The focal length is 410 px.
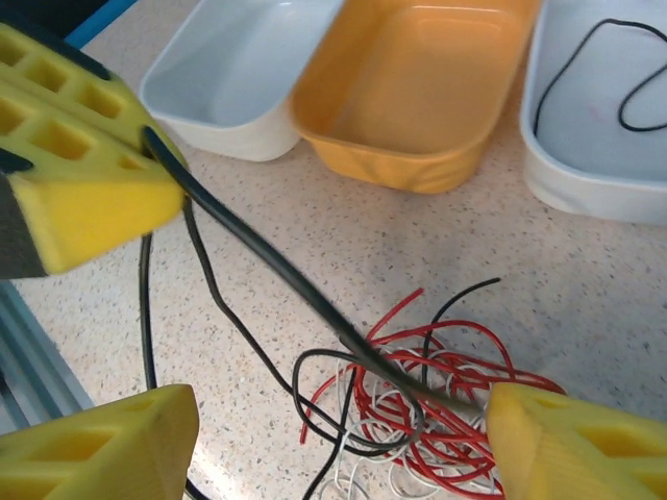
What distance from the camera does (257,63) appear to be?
0.45 metres

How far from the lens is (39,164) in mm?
88

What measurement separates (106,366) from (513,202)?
0.36 meters

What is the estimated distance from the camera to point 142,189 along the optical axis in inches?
4.07

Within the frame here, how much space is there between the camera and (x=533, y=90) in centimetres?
27.6

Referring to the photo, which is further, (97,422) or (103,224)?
(103,224)

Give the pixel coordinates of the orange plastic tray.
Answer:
(417,83)

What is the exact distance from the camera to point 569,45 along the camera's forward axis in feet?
1.17

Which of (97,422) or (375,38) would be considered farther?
(375,38)

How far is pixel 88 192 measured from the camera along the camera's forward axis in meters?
0.09

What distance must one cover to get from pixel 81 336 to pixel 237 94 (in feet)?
0.93

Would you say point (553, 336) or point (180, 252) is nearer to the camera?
point (553, 336)

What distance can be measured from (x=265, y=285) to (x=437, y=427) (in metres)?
0.17

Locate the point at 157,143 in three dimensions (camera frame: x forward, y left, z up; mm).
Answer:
(109, 48, 30)

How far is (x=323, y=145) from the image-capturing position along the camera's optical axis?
0.30 metres

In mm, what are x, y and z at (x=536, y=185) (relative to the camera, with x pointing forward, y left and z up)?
(293, -145, 49)

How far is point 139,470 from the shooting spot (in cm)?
6.9

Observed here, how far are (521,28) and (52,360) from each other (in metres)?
0.52
